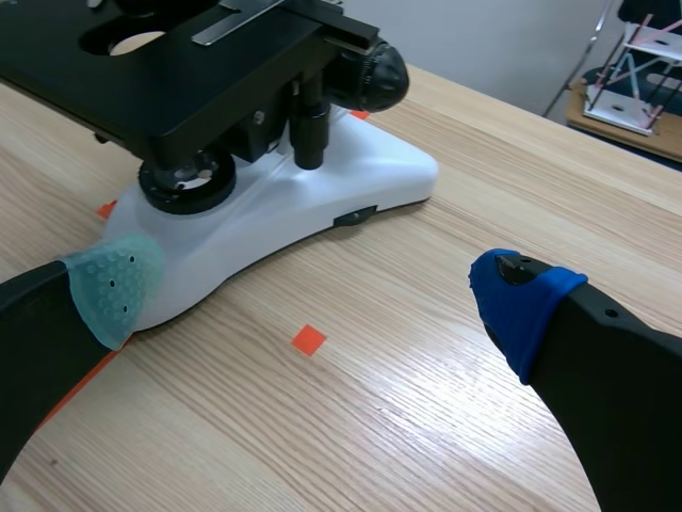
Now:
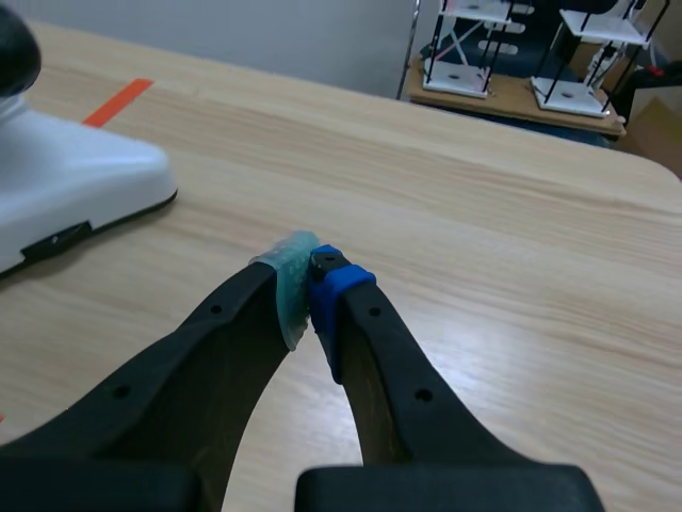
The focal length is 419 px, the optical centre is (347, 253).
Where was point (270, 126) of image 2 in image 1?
[495, 147]
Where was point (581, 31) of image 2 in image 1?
out of view
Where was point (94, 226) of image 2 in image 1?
[377, 210]
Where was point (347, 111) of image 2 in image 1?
[561, 145]
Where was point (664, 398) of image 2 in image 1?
out of view
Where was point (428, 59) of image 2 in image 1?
[594, 85]
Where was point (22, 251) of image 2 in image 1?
[334, 219]
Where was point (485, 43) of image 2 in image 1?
[659, 77]
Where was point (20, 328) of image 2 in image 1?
[327, 275]
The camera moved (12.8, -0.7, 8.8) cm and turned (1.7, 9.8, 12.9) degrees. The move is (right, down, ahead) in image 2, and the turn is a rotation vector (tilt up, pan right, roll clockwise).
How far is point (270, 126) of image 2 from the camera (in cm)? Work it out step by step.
In image 1: (495, 147)
Lens distortion: small
Corrected for the turn = (495, 147) rotated by (-1.7, -9.8, -12.9) degrees = (394, 143)
Parallax in x = 394 - 270 = 124 px
Pixels from centre = 394 - 347 = 47 px
Depth = (focal length × move right - pixels from centre × move ahead) / parallax = (419 × 12.8 - 47 × 8.8) / 124 = (5363.2 - 413.6) / 124 = 4949.6 / 124 = 39.9 cm
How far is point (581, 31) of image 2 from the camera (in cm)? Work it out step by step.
In image 1: out of view, so can't triangulate
Depth ≈ 87.9 cm
